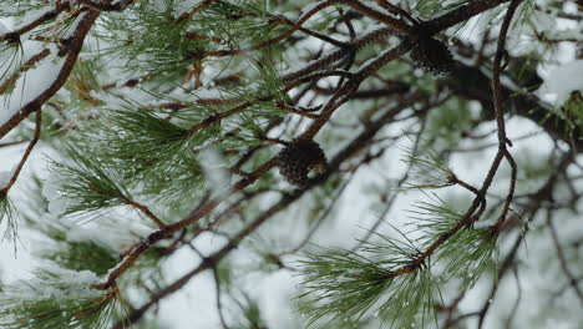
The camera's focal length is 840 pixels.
Query: Looking at the picture, what's the actual width of the pine cone at (300, 161), in centimetres? Just the number.
Result: 5.0
Query: How far is the pine cone at (300, 161) from me, looking through this camera, in centimetres? Just the number.
Result: 86.4
